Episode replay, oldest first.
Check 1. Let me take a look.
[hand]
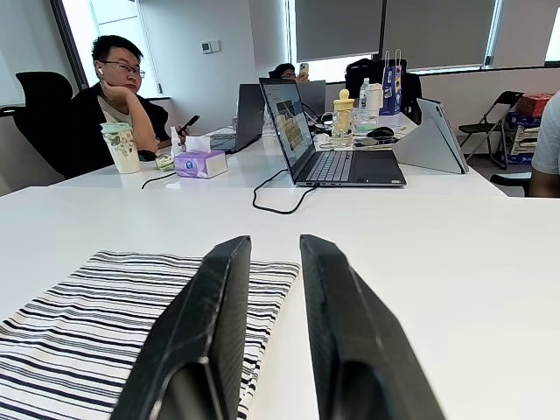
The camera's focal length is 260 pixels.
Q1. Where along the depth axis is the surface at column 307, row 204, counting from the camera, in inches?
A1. The surface at column 307, row 204 sits about 21.0 inches away.

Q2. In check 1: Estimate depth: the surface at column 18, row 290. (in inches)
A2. Estimated at 14.0 inches.

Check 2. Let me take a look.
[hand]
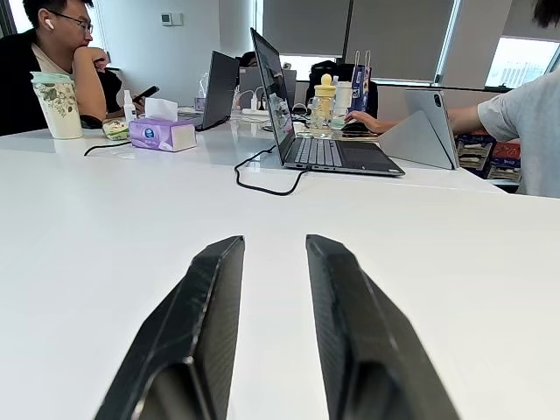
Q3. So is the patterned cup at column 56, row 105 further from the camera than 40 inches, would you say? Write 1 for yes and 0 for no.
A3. 0

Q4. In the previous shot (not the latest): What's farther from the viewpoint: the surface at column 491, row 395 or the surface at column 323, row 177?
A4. The surface at column 323, row 177 sits farther back.

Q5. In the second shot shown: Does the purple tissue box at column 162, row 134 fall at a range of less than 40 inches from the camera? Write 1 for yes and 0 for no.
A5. 1

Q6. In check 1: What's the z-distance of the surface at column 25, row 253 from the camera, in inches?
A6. It's 17.4 inches away.

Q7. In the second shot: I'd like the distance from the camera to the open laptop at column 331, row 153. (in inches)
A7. 26.3 inches, roughly.

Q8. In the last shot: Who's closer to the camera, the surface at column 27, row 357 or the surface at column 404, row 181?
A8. The closer one is the surface at column 27, row 357.

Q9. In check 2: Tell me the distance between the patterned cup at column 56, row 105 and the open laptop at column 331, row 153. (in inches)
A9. About 27.0 inches apart.

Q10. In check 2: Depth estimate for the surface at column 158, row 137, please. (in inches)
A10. 24.3 inches or so.

